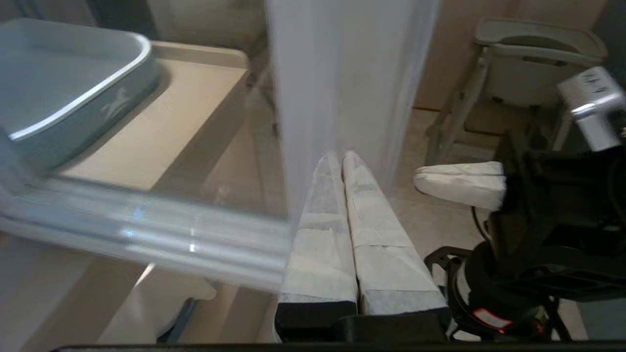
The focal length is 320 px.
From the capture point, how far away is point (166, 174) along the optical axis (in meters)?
0.437

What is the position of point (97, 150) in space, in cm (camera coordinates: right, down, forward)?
(-31.6, -4.2, 46.0)

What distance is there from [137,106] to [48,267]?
29.9 cm

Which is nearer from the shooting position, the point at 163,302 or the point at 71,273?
the point at 71,273

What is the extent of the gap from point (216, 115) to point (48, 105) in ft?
0.983

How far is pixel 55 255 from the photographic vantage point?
341mm

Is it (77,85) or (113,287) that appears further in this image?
(77,85)

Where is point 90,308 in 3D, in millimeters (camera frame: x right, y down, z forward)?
(-243, 140, 342)

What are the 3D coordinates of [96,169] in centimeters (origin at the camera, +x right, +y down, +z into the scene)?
(-29.9, -1.4, 43.4)

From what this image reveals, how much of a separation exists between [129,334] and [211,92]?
1.510 ft

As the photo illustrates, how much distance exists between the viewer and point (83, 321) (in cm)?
33.7

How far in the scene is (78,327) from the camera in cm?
33.2

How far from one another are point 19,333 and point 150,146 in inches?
10.53

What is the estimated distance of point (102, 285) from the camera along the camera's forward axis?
35.4 centimetres

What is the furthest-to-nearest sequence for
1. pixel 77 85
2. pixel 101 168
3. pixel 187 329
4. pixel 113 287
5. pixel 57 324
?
pixel 187 329, pixel 77 85, pixel 101 168, pixel 113 287, pixel 57 324

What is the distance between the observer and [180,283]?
64.8cm

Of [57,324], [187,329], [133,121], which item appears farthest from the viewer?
[187,329]

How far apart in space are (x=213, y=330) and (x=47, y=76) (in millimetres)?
643

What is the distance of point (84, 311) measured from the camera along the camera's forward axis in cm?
33.5

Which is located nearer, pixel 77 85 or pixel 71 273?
pixel 71 273

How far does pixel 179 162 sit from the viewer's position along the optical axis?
457 mm

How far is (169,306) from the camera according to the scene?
2.119 ft

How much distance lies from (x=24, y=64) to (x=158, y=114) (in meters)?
0.357
